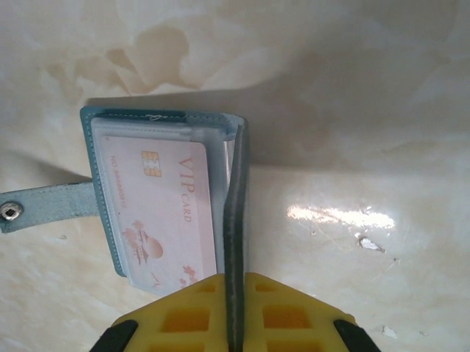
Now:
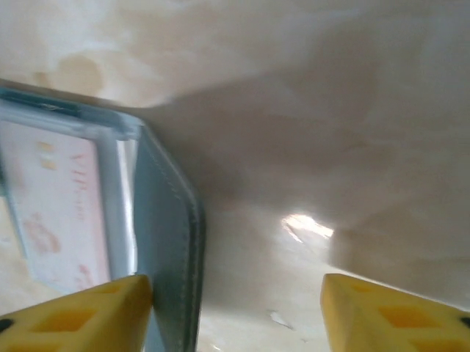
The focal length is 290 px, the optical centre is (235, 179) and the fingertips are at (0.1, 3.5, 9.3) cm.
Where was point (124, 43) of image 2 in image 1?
[212, 6]
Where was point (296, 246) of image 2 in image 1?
[385, 167]
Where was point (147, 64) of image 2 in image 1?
[237, 22]
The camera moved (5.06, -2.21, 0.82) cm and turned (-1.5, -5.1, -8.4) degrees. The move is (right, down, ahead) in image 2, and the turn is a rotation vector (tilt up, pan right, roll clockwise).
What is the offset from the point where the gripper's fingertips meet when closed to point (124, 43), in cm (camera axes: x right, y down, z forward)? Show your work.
Same point in image 1: (212, 6)
Lens distortion: small
Without the rotation = (212, 6) rotated by (1.5, 5.1, 8.4) degrees = (264, -4)
Disparity in x = 264 − 124 = 140 px
Pixels from centre = 264 − 235 = 29 px
Depth = (focal length × move right − pixels from centre × move ahead) / disparity = (290 × 5.06 − 29 × 0.82) / 140 = (1467.4 − 23.78) / 140 = 1443.62 / 140 = 10.3 cm
Right of the camera = (x − centre x) × depth / focal length = (124 − 235) × 10.3 / 290 = -3.9 cm
Down from the camera = (y − centre y) × depth / focal length = (43 − 179) × 10.3 / 290 = -4.8 cm
Offset = (right, down, depth) − fingertips = (-3.9, -4.8, 10.3) − (0.1, 3.5, 9.3) = (-4.0, -8.3, 1.0) cm
Between the fingers? no
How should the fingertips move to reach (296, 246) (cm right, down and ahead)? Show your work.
Same point in image 1: (385, 167)
Lens distortion: small
Without the rotation = (385, 167) rotated by (1.5, 5.1, 8.4) degrees = (420, 184)
Disparity in x = 420 − 296 = 124 px
Pixels from centre = 420 − 235 = 185 px
Depth = (focal length × move right − pixels from centre × move ahead) / disparity = (290 × 5.06 − 185 × 0.82) / 124 = (1467.4 − 151.7) / 124 = 1315.7 / 124 = 10.6 cm
Right of the camera = (x − centre x) × depth / focal length = (296 − 235) × 10.6 / 290 = 2.2 cm
Down from the camera = (y − centre y) × depth / focal length = (246 − 179) × 10.6 / 290 = 2.4 cm
Offset = (right, down, depth) − fingertips = (2.2, 2.4, 10.6) − (0.1, 3.5, 9.3) = (2.1, -1.1, 1.3) cm
Between the fingers? no
